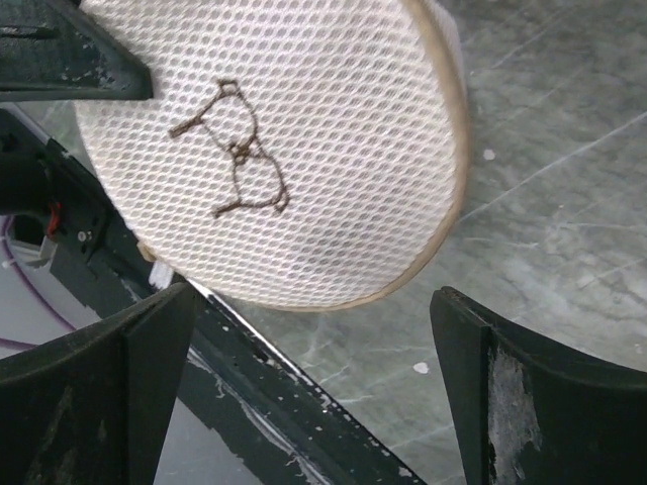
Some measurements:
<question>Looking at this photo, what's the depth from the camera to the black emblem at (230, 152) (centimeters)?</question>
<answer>Depth: 17.2 centimetres.</answer>
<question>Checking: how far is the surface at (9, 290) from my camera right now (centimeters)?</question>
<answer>The surface at (9, 290) sits about 51.5 centimetres away.</answer>
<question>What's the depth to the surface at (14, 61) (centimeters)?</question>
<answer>Maybe 16.2 centimetres.</answer>
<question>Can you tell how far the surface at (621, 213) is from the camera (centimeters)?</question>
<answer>26.0 centimetres from the camera.</answer>
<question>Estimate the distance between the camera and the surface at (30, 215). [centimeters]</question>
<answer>Roughly 45.4 centimetres from the viewpoint.</answer>
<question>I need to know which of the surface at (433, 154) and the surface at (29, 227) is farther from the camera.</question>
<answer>The surface at (29, 227), it's more distant.</answer>
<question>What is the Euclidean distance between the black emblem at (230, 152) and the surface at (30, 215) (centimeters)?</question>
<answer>That's roughly 38.8 centimetres.</answer>
